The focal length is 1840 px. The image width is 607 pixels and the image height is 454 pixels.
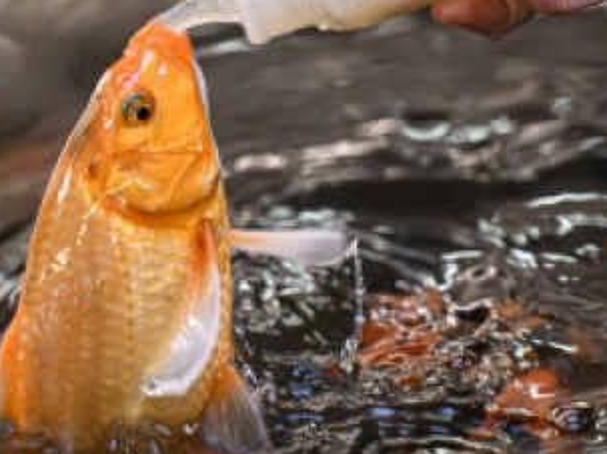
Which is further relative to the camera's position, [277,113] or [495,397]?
[277,113]

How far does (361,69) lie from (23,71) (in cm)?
51

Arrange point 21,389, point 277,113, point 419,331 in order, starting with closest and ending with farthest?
point 21,389 → point 419,331 → point 277,113

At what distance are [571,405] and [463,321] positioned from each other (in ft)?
0.68

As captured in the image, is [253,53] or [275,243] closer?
[275,243]

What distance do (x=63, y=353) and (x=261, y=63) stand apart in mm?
1074

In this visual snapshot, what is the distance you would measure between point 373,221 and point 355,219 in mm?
24

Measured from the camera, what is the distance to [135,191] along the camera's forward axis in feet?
5.81

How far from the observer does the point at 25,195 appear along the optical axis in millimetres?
2419

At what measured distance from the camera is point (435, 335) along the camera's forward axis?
2141 millimetres

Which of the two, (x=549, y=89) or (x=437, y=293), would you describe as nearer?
(x=437, y=293)

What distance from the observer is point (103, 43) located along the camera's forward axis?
278 cm

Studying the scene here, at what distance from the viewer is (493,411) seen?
2.01 m

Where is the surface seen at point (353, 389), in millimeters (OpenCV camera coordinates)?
(55, 179, 2042)

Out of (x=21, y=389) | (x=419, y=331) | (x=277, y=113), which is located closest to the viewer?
(x=21, y=389)

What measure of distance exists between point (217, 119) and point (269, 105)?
0.28 ft

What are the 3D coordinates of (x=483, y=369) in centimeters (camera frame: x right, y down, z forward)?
(20, 16, 208)

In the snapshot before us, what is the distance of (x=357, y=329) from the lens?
7.08 feet

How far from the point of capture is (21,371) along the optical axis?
1.80 meters

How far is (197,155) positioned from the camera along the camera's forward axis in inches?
70.5

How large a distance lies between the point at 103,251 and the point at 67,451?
0.21m

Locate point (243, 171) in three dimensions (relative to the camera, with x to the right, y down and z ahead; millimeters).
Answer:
(-82, -76, 2492)

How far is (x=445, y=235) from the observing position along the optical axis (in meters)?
2.36
